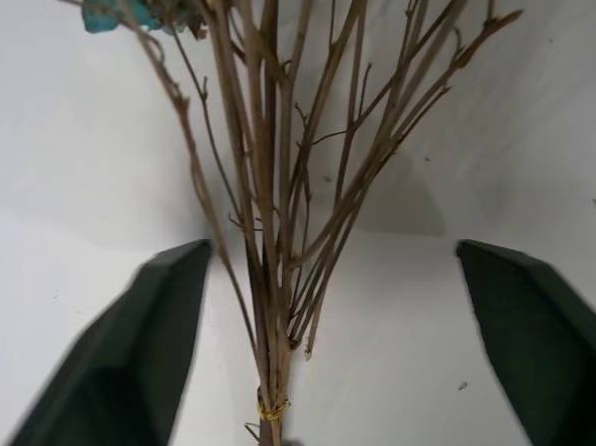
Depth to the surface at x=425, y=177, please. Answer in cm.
11.4cm
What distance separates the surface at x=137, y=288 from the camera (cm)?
7.2cm
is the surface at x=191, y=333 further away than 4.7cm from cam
yep
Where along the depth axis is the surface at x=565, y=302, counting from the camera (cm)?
7.0cm
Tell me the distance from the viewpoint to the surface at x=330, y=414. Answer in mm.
136mm
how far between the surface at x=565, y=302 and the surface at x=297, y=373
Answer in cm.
8.3cm
